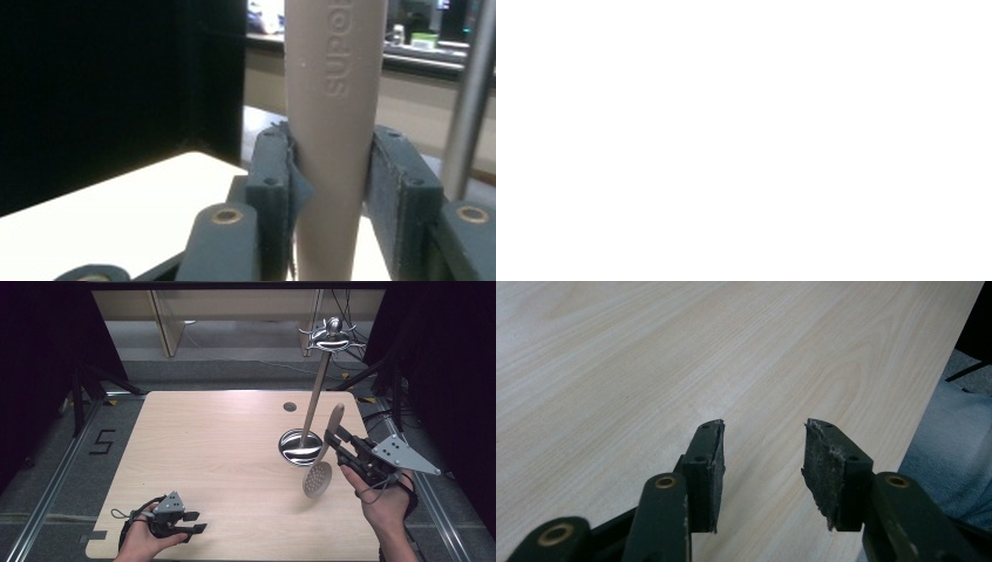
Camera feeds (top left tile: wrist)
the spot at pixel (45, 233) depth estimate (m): 0.56
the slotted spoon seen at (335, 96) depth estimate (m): 0.09
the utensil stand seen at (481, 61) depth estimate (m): 0.18
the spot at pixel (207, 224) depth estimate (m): 0.07
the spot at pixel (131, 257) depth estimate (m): 0.50
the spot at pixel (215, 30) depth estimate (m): 1.59
